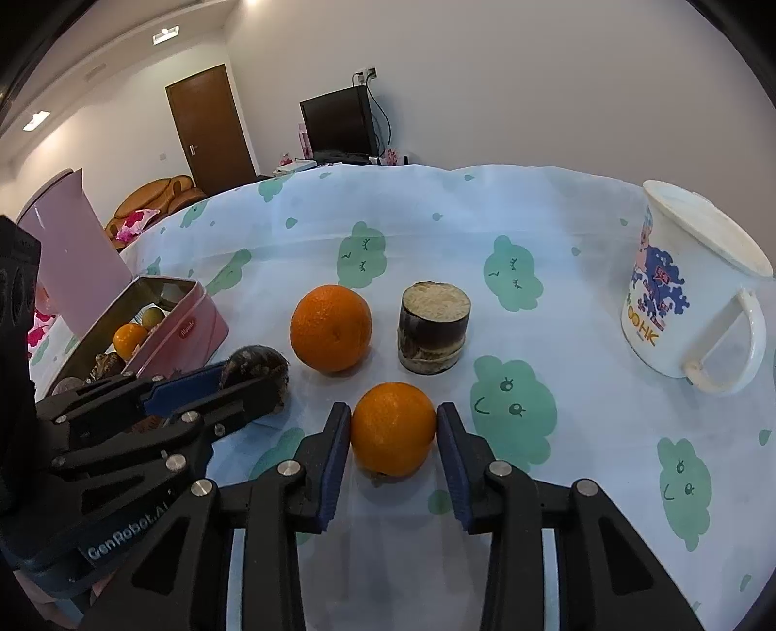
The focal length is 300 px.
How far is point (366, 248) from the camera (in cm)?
24.3
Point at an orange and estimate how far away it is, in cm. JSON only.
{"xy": [332, 318], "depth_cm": 14.1}
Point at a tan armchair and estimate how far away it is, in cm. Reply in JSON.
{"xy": [168, 195], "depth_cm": 252.6}
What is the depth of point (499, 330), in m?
0.173
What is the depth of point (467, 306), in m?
0.144
